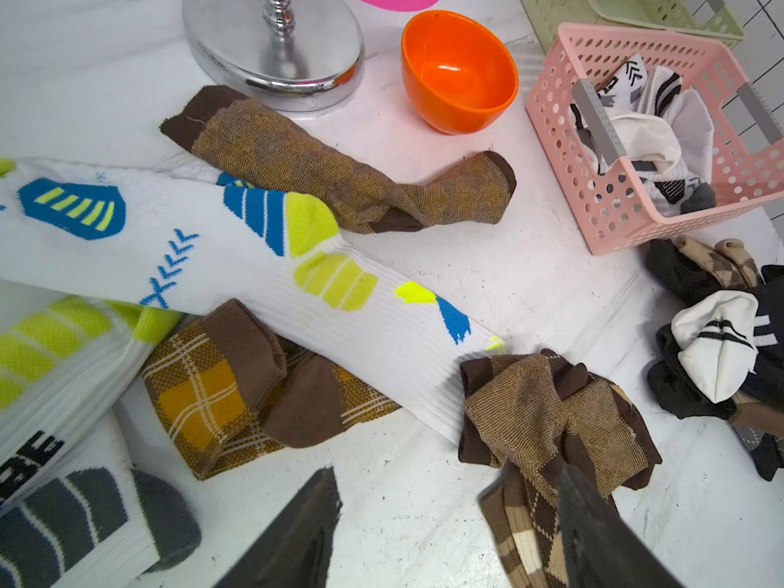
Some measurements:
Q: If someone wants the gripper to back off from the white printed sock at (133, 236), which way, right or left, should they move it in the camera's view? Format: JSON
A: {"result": "right"}
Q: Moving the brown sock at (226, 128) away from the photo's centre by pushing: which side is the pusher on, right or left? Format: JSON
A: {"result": "right"}
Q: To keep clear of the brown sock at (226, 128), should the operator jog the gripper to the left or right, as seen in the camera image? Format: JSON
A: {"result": "right"}
